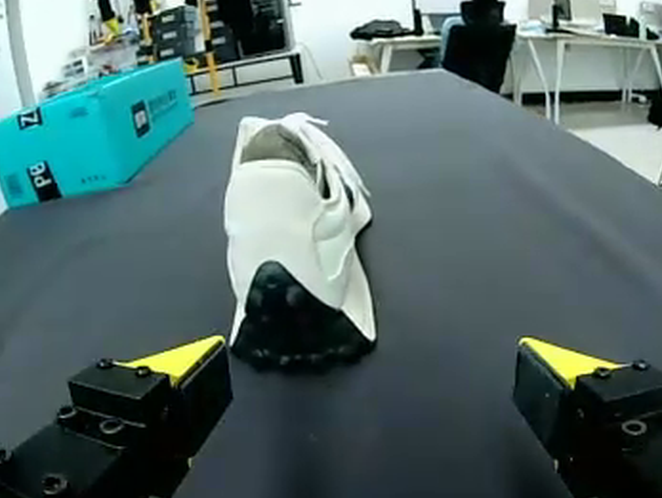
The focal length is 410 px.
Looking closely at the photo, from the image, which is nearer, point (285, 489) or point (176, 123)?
point (285, 489)

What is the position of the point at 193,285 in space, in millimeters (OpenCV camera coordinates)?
(-115, 32, 325)

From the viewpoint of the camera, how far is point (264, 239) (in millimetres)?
204

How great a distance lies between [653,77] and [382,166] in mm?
4600

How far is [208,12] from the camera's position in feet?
8.269

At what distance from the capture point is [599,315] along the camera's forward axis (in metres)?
0.221

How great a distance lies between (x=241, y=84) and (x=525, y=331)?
348.5 cm

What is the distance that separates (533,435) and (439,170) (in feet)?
1.125

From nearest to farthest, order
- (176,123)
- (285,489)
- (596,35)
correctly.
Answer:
(285,489) → (176,123) → (596,35)

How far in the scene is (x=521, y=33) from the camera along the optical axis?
2.486 m

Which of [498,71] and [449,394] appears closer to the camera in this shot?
[449,394]

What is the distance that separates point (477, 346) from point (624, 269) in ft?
0.466

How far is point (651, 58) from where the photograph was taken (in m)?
2.918

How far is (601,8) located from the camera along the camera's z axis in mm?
2739

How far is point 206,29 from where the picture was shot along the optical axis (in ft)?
6.958

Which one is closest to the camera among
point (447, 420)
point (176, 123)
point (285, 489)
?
point (285, 489)

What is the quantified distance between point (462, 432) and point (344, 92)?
88.6cm

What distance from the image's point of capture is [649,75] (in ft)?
9.999

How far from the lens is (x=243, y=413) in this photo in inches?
8.37

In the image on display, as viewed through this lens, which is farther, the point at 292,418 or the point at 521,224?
the point at 521,224

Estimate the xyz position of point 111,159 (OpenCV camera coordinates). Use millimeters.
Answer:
(-337, -123, 538)

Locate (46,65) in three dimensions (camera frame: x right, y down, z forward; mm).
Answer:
(-2628, -1493, 2683)

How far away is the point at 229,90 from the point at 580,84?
11.154ft
